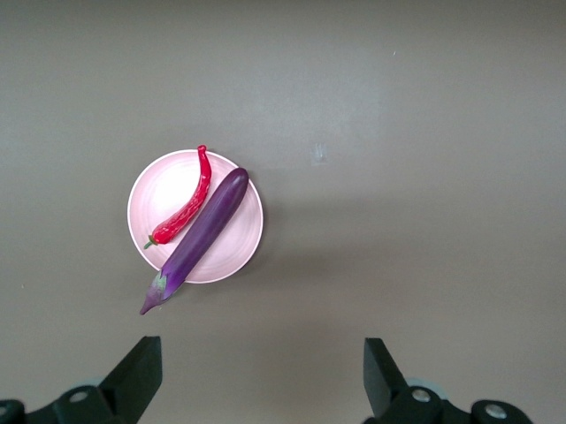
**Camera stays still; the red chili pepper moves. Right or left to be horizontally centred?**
right

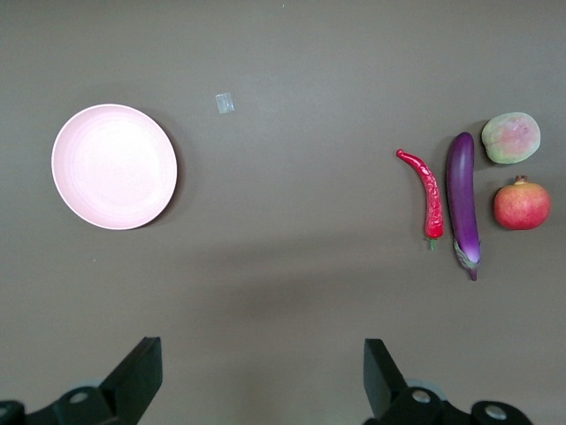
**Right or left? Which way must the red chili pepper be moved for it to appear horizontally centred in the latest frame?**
left

